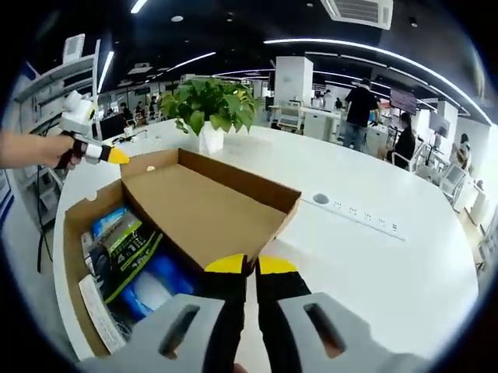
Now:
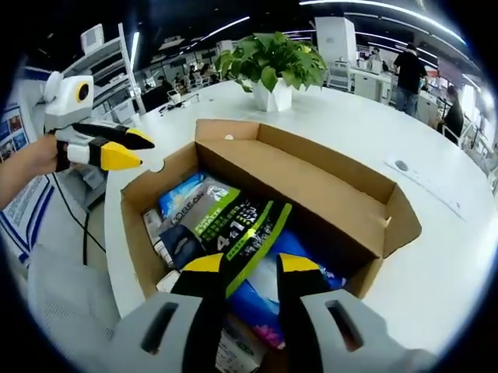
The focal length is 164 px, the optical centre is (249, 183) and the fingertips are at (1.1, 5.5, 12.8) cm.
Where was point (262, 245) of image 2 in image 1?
[141, 263]
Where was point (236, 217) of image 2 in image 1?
[133, 241]
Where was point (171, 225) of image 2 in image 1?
[97, 245]
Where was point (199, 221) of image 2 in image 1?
[113, 243]
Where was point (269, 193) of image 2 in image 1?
[154, 225]
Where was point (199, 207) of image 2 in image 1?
[117, 233]
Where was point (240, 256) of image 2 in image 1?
[128, 268]
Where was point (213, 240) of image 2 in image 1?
[116, 256]
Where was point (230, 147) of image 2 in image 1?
[145, 180]
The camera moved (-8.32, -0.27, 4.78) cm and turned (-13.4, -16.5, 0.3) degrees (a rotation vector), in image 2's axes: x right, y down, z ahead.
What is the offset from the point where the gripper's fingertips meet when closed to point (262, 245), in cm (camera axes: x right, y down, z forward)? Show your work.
Match in image 1: (141, 263)
Lens distortion: too large to triangulate
Depth by eye ~ 13.3 cm
Right of the camera ~ 1.1 cm
Down from the camera ~ 5.3 cm
From the fingertips = (right, down, depth) - fingertips = (1.1, 5.3, 13.3) - (1.1, 5.5, 12.8) = (0.0, -0.2, 0.5) cm
Between the fingers? maybe
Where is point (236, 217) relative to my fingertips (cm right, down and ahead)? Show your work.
Match in image 1: (133, 241)
Lens distortion: too large to triangulate
Depth by eye ~ 16.8 cm
Right of the camera = (x - centre x) * depth / focal length = (236 - 249) * 16.8 / 164 = -1.3 cm
Down from the camera = (y - centre y) * depth / focal length = (217 - 183) * 16.8 / 164 = 3.5 cm
From the fingertips = (right, down, depth) - fingertips = (-1.3, 3.5, 16.8) - (1.1, 5.5, 12.8) = (-2.4, -2.0, 4.0) cm
Between the fingers? no
